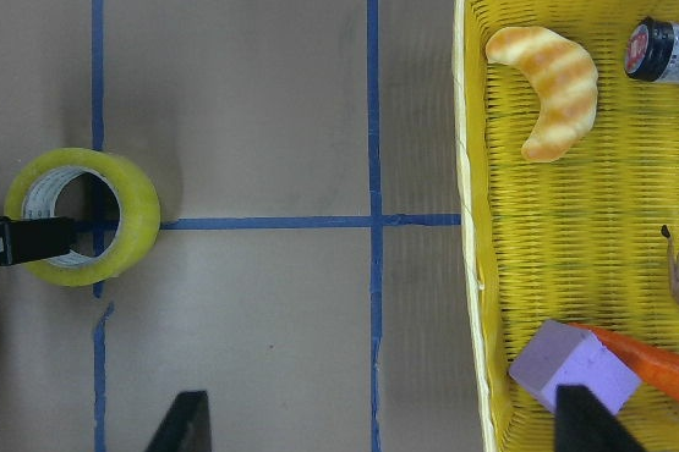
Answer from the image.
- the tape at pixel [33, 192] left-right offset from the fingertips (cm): 25.8 left
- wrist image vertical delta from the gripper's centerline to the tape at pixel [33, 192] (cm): 3.1 up
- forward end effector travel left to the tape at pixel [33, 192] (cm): 29.8
